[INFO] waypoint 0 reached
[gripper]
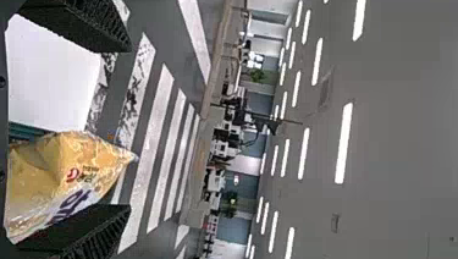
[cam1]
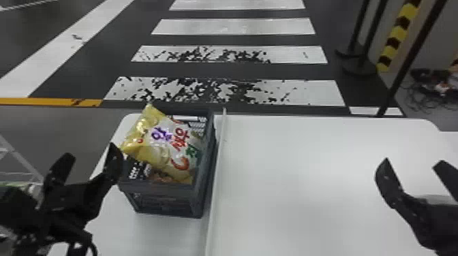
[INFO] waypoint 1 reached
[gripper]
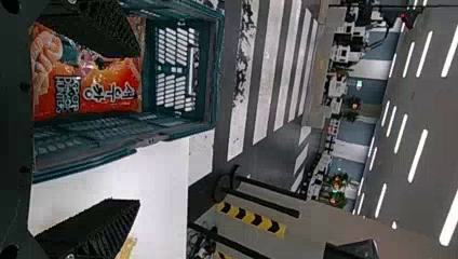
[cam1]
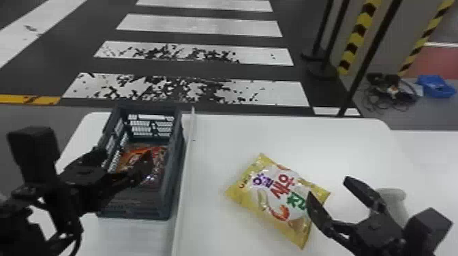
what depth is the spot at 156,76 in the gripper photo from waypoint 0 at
3.05 m
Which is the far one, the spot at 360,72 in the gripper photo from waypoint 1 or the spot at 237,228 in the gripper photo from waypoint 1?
The spot at 360,72 in the gripper photo from waypoint 1
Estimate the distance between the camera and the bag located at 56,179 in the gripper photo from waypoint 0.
0.25 m
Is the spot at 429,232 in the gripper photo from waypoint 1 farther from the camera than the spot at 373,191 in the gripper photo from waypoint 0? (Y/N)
Y
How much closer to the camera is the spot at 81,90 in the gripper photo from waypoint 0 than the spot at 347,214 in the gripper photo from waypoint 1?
2.17 m
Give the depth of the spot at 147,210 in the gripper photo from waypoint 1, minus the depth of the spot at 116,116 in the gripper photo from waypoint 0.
-1.75 m
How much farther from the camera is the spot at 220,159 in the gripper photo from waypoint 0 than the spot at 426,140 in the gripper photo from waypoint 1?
5.60 m
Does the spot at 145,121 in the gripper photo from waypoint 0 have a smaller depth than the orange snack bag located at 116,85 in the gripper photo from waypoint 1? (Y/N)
N
